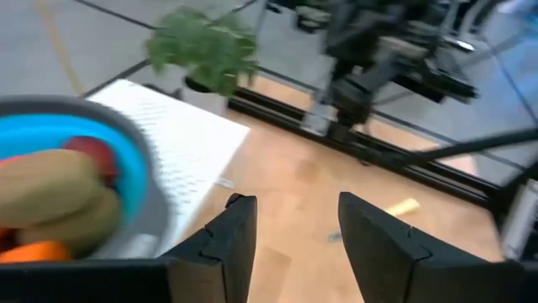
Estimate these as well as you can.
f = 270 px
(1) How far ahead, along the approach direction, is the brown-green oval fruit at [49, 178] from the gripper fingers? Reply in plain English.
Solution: For the fingertips to be even with the brown-green oval fruit at [49, 178], the arm must advance 6.5 cm.
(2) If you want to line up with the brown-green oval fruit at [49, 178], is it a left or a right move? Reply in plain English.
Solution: To center on the brown-green oval fruit at [49, 178], the arm must translate left.
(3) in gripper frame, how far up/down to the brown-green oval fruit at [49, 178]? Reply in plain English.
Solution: The up/down move of the end effector in its own frame that lines it up with the brown-green oval fruit at [49, 178] is 2.0 cm down.
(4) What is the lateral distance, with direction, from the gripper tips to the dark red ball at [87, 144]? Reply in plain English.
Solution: In the left-right direction, the dark red ball at [87, 144] is displaced from the claw by 17.0 cm to the left.
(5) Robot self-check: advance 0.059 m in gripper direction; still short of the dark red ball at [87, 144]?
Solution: Yes
